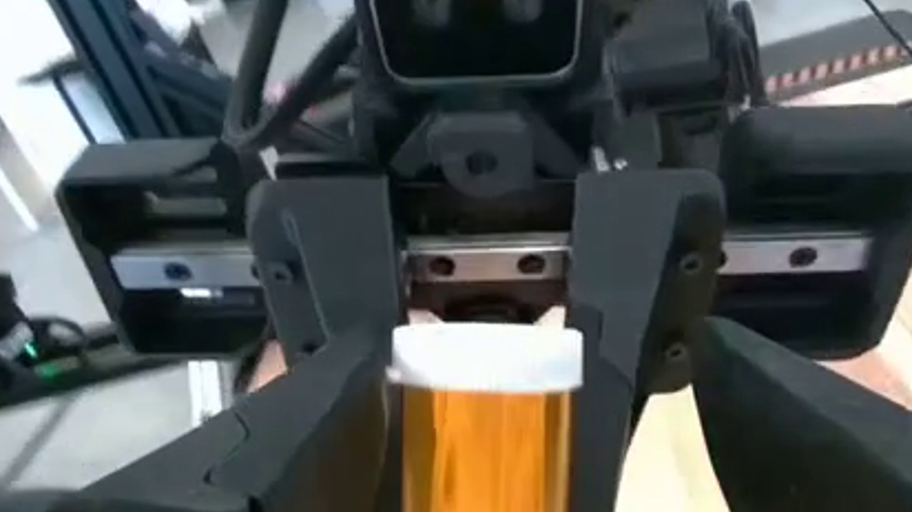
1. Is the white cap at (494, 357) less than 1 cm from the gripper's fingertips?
no
